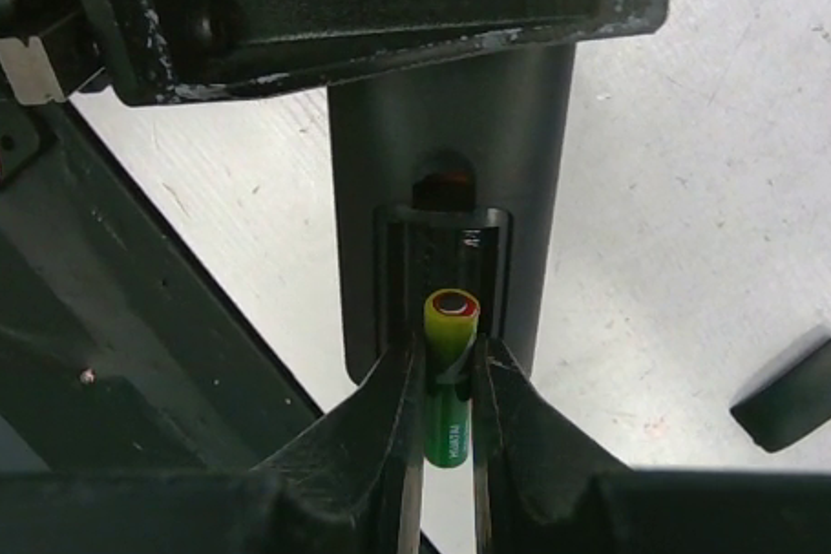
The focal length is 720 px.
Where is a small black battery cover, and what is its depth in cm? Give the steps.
Position in the image: (804, 394)
Edge pixels: (791, 367), (827, 420)
Size in pixels = √((827 - 791)² + (420 - 367)²) = 64 px
Physical size ≈ 2.7 cm
Depth = focal length · physical size / size in pixels = 720 · 2.7 / 64 = 30.4 cm
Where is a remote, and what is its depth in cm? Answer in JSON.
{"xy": [452, 169], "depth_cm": 13.8}
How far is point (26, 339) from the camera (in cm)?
33.3
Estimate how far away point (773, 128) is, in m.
0.28
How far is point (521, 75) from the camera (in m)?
0.13
